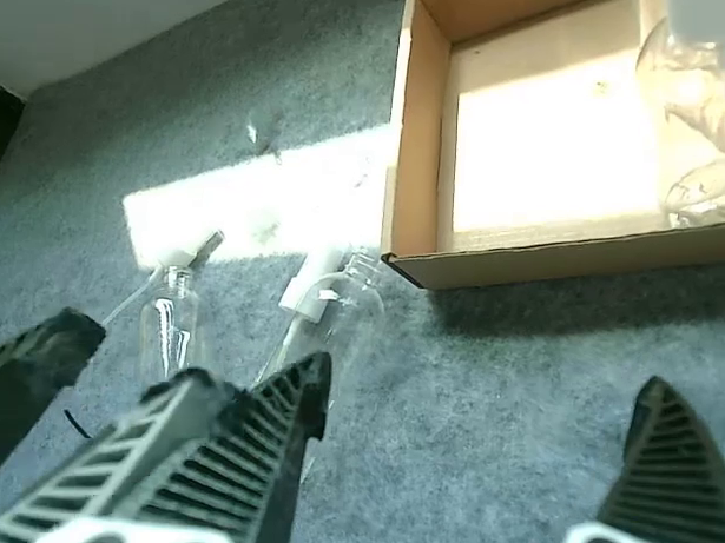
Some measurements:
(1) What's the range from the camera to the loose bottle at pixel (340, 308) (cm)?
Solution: 27.6 centimeters.
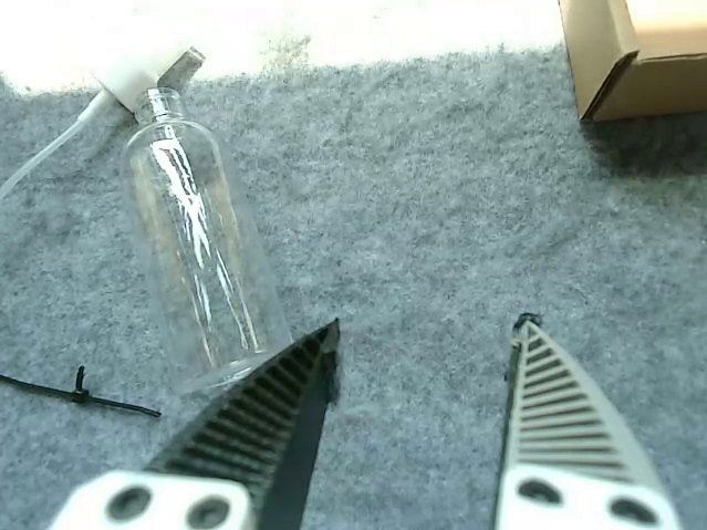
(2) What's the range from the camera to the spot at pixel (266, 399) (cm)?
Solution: 10.3 centimeters.
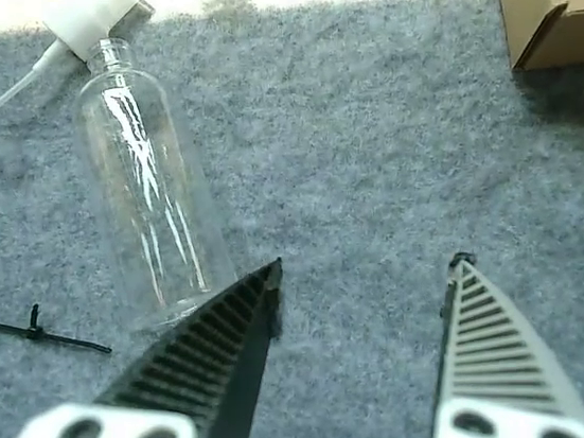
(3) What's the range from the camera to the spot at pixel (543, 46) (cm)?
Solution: 16.6 centimeters.
